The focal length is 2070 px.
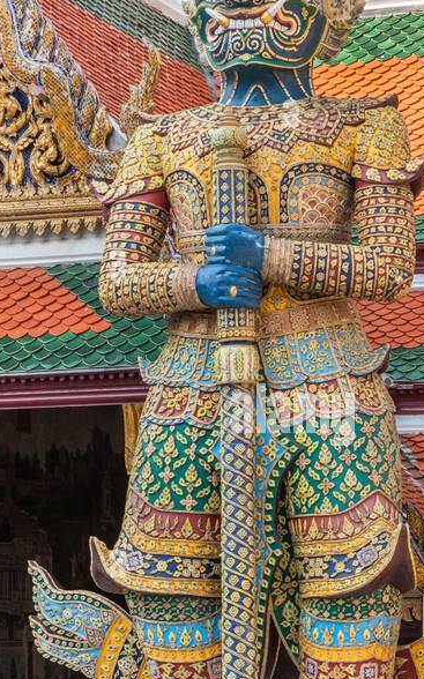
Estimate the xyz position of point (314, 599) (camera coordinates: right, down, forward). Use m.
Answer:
(0.42, 1.05, 8.31)

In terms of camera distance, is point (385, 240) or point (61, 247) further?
point (61, 247)

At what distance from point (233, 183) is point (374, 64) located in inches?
227

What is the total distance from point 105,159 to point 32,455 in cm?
557

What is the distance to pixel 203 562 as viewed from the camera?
27.8ft

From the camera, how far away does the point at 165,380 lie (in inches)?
342

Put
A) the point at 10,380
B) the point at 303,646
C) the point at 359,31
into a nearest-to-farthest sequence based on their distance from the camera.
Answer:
1. the point at 303,646
2. the point at 10,380
3. the point at 359,31

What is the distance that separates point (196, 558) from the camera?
8461 millimetres

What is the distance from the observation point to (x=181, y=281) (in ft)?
27.7

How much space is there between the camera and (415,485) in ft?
34.6

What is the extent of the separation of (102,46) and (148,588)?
468cm

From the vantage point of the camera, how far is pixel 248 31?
8.80 metres

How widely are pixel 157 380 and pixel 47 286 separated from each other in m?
2.22

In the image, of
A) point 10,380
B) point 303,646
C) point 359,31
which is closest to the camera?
point 303,646

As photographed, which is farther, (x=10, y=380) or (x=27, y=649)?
(x=27, y=649)

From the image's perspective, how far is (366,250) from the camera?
8.44 m

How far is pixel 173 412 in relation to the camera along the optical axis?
857 cm

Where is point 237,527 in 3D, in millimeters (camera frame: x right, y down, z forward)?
(101, 753, 8268)

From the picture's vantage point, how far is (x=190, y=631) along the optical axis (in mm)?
8467

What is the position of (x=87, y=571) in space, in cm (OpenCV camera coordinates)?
(-95, 176, 1566)

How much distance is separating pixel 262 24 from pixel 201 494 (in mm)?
2002

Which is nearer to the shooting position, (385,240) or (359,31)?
(385,240)

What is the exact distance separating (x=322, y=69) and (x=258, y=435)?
238 inches
